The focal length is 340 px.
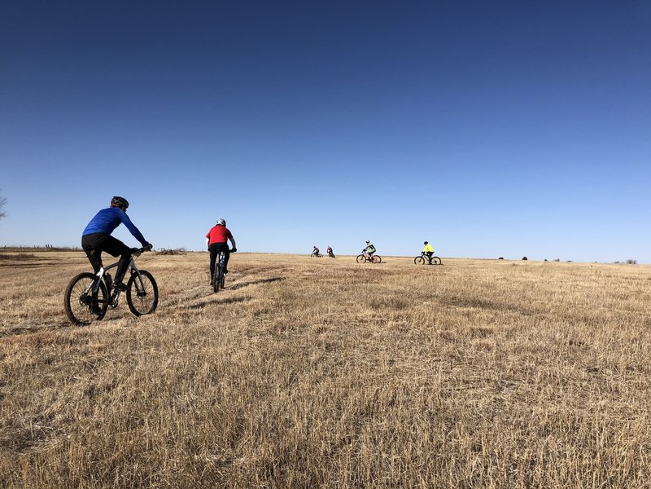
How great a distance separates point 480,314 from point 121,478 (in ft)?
27.8

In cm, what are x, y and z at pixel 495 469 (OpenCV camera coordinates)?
(138, 183, 275)

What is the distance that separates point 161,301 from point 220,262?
293 cm

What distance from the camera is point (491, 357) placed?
18.7 feet

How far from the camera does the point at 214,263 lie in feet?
44.2

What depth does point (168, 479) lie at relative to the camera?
2.57 m

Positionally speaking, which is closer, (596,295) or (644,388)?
(644,388)

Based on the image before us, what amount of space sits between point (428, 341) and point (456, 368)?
4.61ft

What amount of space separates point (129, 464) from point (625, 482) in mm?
3903

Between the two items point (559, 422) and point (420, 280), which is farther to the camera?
point (420, 280)

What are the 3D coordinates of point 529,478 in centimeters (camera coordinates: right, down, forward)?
(162, 186, 268)

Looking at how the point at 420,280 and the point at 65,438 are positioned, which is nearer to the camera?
the point at 65,438

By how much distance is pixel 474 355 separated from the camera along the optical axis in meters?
5.76

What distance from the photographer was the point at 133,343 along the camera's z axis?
6.21 meters

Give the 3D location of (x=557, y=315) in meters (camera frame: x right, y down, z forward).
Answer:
(6.28, 1.93, 9.16)

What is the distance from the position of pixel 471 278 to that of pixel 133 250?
54.0 ft

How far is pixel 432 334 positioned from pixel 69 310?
821 cm

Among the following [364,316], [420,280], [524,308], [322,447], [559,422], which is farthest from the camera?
[420,280]

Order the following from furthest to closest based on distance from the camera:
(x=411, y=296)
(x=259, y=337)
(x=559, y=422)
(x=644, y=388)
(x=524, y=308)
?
(x=411, y=296) → (x=524, y=308) → (x=259, y=337) → (x=644, y=388) → (x=559, y=422)

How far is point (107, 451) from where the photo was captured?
2.86 metres

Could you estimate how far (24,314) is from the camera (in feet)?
29.2

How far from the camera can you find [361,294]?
12211mm

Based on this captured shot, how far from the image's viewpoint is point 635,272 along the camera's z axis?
25.0m
